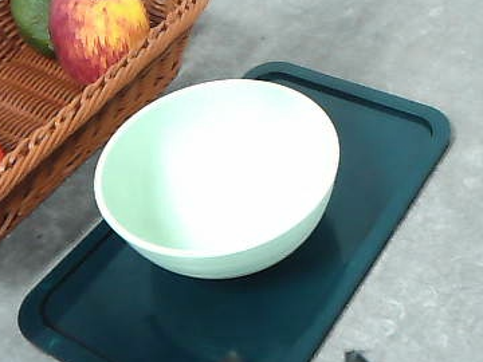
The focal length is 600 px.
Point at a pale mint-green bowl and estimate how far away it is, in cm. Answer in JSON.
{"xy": [215, 181], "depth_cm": 37.1}
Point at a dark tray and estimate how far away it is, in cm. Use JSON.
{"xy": [140, 329], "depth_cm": 33.9}
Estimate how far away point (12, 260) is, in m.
0.384
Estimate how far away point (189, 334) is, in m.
0.334
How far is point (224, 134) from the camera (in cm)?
37.1
